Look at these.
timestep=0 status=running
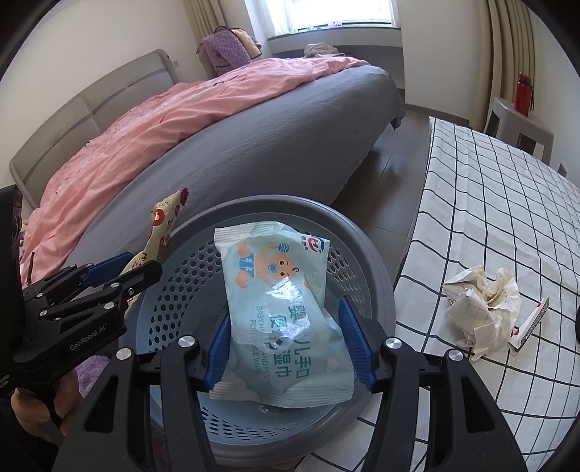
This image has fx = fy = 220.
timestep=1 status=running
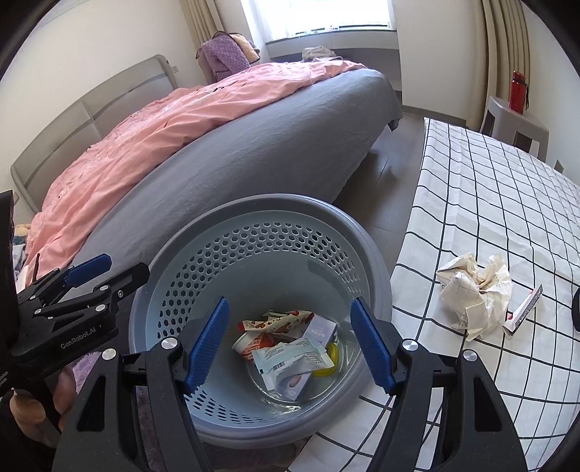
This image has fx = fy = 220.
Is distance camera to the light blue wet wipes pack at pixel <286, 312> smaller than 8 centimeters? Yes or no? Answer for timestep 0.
no

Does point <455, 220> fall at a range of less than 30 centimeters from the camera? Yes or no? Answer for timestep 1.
yes

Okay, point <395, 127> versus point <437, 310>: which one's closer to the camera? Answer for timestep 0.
point <437, 310>

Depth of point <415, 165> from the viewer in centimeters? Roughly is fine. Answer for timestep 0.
approximately 101 centimeters

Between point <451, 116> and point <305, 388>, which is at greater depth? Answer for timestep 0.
point <451, 116>

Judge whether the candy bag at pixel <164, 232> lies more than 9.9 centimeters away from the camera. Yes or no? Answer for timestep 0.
yes

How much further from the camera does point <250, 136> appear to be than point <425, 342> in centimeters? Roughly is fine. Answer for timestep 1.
approximately 25 centimeters

